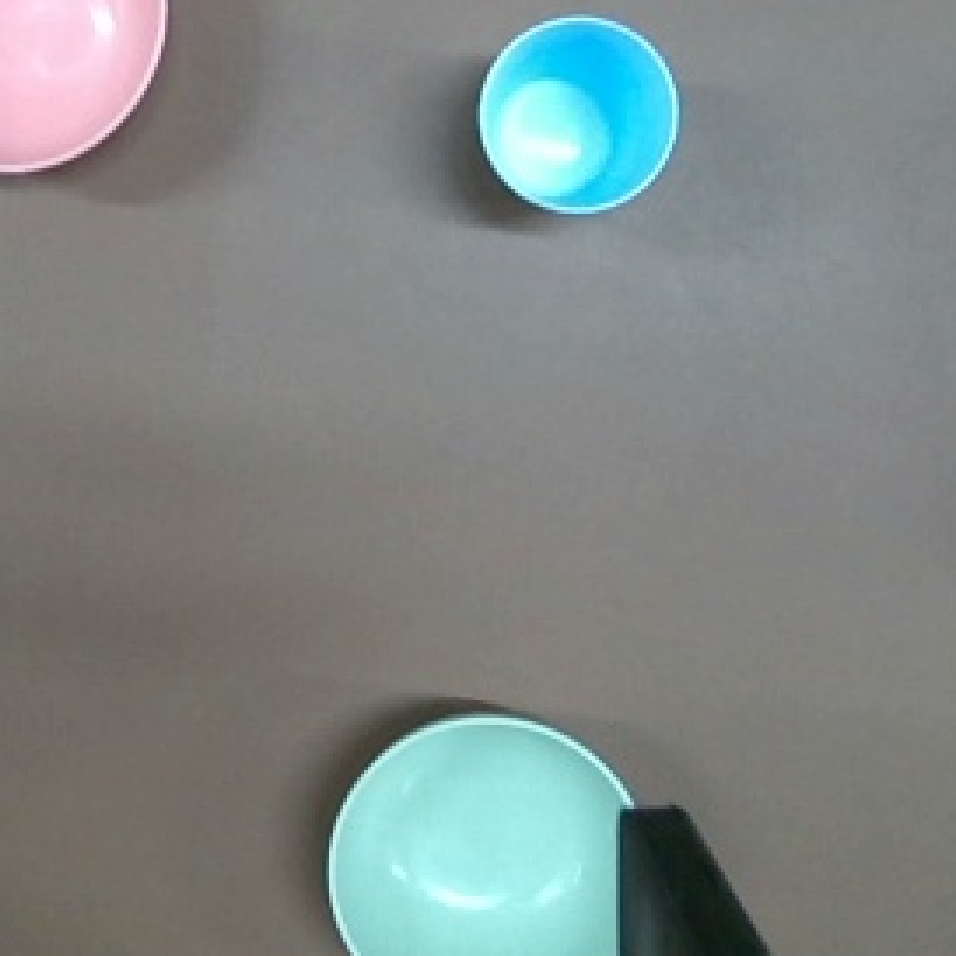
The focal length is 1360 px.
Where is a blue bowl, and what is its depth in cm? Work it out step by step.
Position in the image: (579, 99)
Opposite edges: (481, 115), (677, 115)
Apparent size = 677 - 481 = 196 px
True size ≈ 8.2 cm
Distance = focal length · true size / apparent size = 1360 · 8.2 / 196 = 56.9 cm
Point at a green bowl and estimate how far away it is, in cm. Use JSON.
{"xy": [470, 852], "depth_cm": 61.7}
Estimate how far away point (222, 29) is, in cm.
60.7
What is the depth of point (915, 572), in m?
0.61
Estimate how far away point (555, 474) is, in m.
0.61
